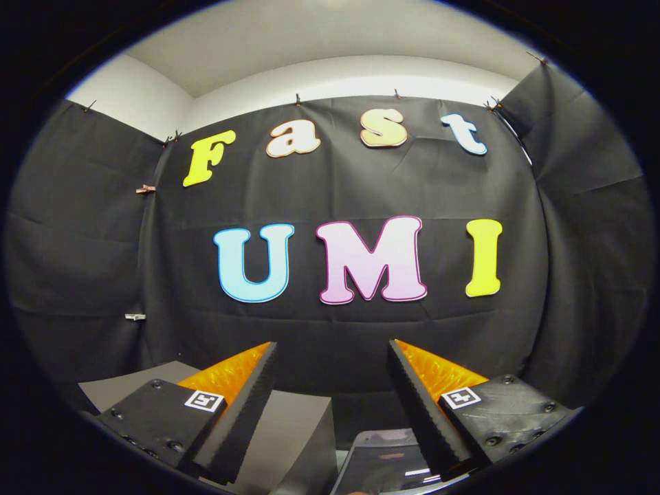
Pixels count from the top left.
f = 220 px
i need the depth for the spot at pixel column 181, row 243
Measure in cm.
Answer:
Depth: 85.1 cm.
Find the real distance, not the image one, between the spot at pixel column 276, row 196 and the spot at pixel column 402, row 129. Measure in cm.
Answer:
I'd say 65.1 cm.
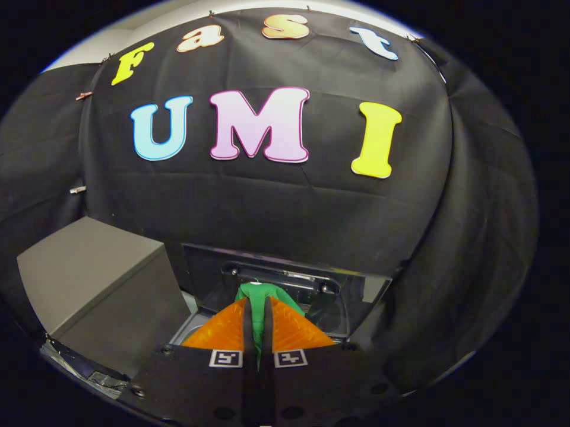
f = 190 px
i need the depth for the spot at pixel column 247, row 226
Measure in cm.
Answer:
Depth: 77.8 cm.
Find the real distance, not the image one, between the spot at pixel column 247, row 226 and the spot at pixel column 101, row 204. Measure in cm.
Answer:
I'd say 96.6 cm.
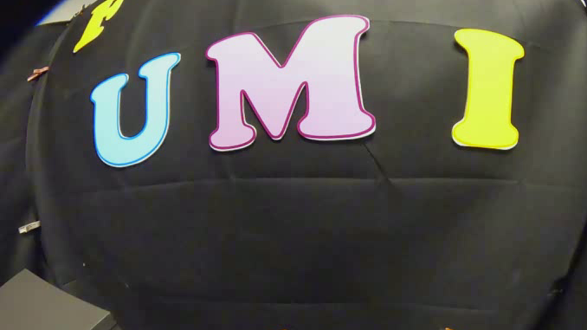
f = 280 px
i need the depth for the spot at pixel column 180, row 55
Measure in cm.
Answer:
Depth: 64.7 cm.
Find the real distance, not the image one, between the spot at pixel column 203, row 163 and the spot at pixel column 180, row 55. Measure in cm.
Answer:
I'd say 35.5 cm.
